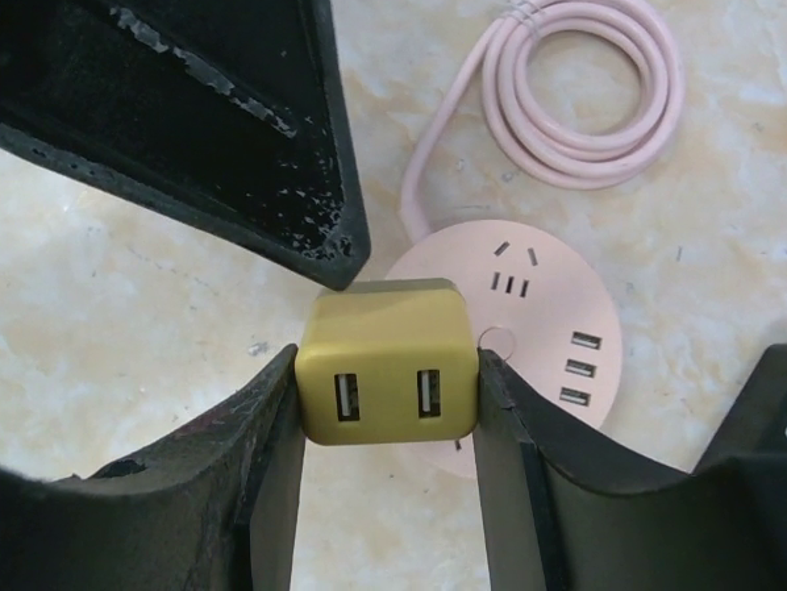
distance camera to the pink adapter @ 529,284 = 24.0cm
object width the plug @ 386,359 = 3.9cm
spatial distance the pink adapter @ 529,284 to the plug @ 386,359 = 13.2cm
